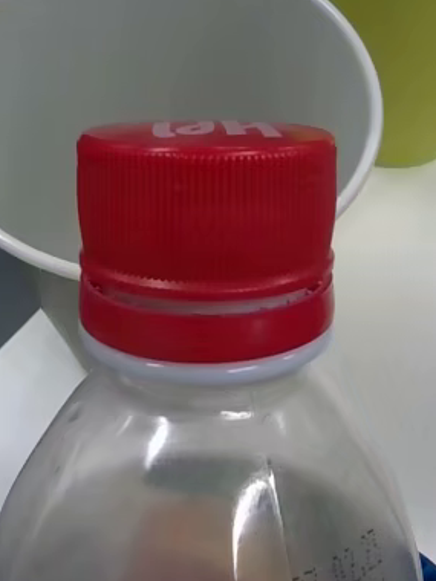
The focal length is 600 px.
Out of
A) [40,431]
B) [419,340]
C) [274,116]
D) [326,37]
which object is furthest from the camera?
[419,340]

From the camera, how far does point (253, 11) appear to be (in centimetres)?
34.4

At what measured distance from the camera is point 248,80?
377 mm

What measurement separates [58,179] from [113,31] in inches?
3.90

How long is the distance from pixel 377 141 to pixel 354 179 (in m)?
0.026

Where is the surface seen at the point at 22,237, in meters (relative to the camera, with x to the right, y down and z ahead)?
(-0.122, -0.032, 0.376)

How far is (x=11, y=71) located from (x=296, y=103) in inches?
6.22

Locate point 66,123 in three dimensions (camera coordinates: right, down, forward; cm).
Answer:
(-9.4, -10.3, 38.0)

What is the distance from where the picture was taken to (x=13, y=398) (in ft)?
1.423

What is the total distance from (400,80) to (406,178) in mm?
111

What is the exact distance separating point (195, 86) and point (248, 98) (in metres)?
0.037

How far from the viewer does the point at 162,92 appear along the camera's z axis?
40.1 cm

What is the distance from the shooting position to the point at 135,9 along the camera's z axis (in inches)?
14.01

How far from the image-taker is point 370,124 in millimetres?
278

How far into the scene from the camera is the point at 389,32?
44.1cm

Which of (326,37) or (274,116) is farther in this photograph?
(274,116)

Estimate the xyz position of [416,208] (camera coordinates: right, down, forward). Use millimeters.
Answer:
(177, -72, 546)

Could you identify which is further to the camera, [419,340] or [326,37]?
[419,340]

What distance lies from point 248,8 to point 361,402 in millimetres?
279

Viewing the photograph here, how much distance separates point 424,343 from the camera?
48.0cm

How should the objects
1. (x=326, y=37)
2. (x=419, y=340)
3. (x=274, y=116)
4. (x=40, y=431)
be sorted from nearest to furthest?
(x=326, y=37) → (x=274, y=116) → (x=40, y=431) → (x=419, y=340)

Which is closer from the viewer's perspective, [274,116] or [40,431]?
[274,116]

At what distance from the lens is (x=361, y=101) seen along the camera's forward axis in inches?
11.52
